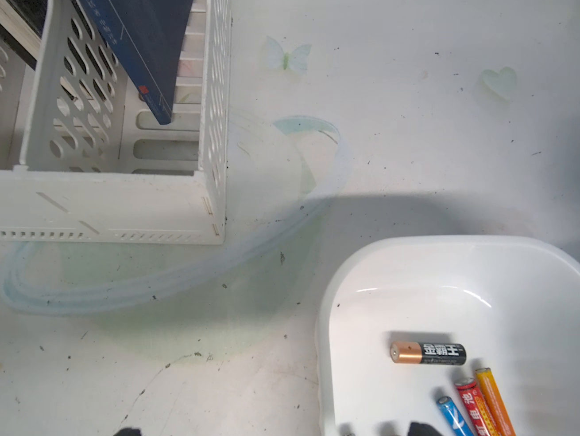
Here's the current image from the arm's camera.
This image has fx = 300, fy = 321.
| gripper tip distance to the smooth white storage box at pixel column 548, row 271 | 186 mm |
